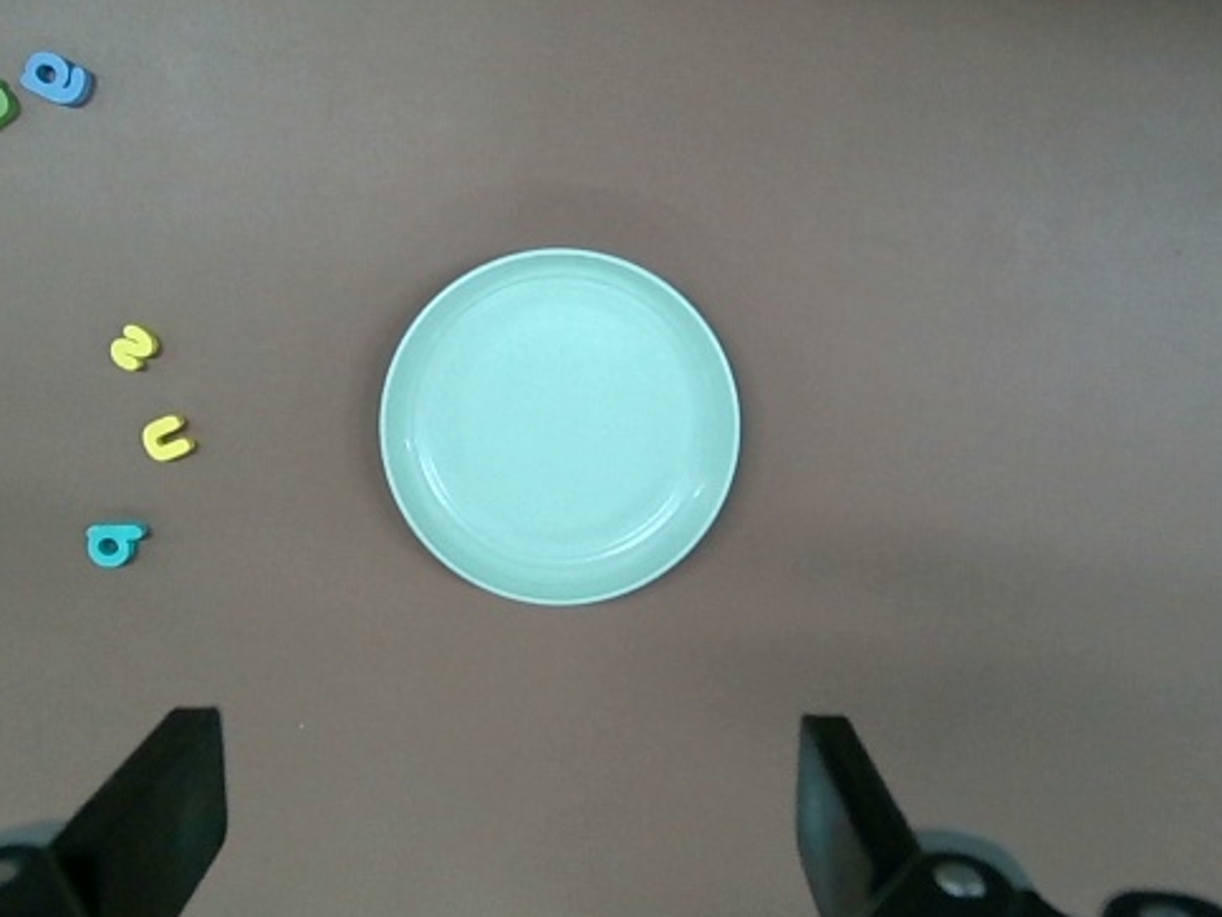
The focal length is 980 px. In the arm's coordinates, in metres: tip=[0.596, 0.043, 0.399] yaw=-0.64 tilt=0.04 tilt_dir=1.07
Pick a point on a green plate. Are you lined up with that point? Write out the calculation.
Green plate: pixel (559, 400)
Spot straight below the gripper: (563, 432)
Offset right in the picture ≈ -0.002 m
Offset up in the picture ≈ 0.018 m
Picture right, in the arm's axes = (cos(yaw), sin(yaw)) = (cos(-0.64), sin(-0.64)) = (0.802, -0.597)
Picture up, in the arm's axes = (-sin(yaw), cos(yaw)) = (0.597, 0.802)
Move = offset right · picture right + offset up · picture up = -0.002 · (0.802, -0.597) + 0.018 · (0.597, 0.802) = (0.009, 0.016) m
Goal = tip + move = (0.596, 0.043) + (0.009, 0.016) = (0.605, 0.059) m
Distance to move = √(0.009² + 0.016²) = 0.018 m
Lined up (within 0.02 m)? 0.018 < 0.02, so yes
